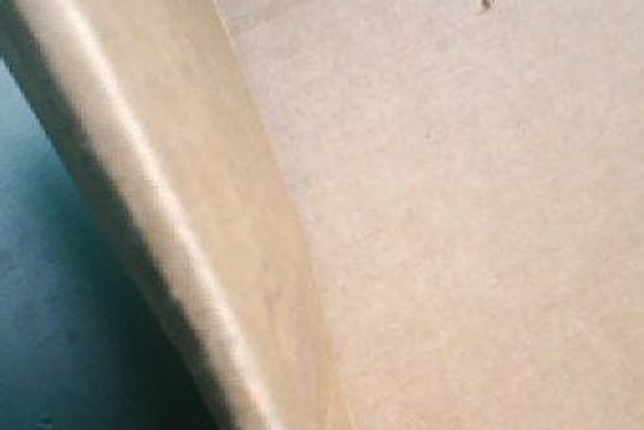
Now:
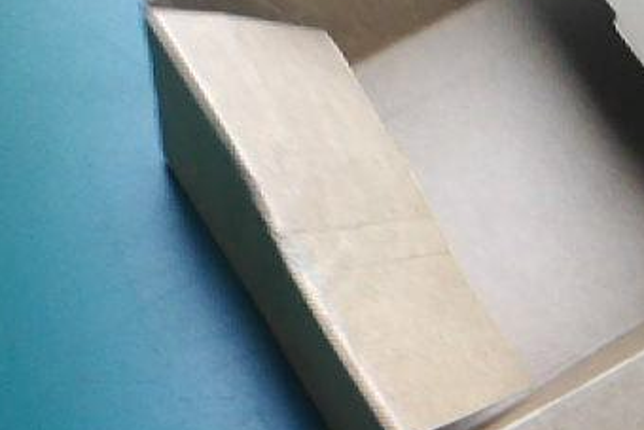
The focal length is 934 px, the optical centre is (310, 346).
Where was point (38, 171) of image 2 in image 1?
out of view
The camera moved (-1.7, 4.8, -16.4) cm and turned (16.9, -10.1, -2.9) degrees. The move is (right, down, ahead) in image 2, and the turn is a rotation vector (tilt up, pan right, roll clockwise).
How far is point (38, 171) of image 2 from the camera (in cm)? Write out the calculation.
Match in image 1: out of view, so can't triangulate
Depth by eye: about 42.8 cm
